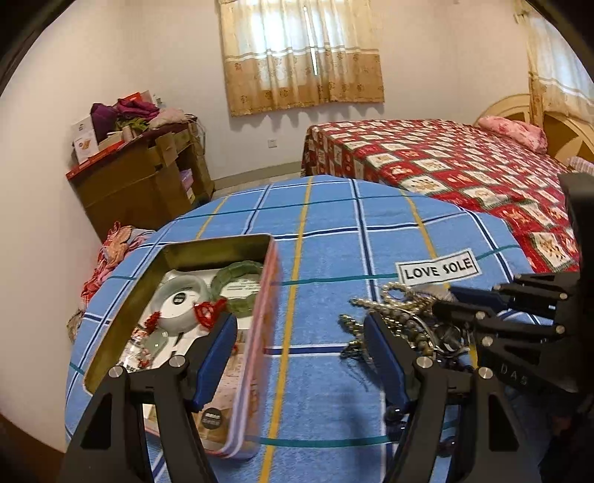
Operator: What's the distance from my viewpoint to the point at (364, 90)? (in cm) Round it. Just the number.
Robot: 173
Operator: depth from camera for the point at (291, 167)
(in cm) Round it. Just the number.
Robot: 221
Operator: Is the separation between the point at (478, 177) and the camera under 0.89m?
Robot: Yes.
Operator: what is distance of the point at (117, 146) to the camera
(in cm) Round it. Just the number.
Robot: 78
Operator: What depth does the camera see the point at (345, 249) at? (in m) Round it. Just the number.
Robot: 0.26
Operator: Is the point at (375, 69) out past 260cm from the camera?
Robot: No.
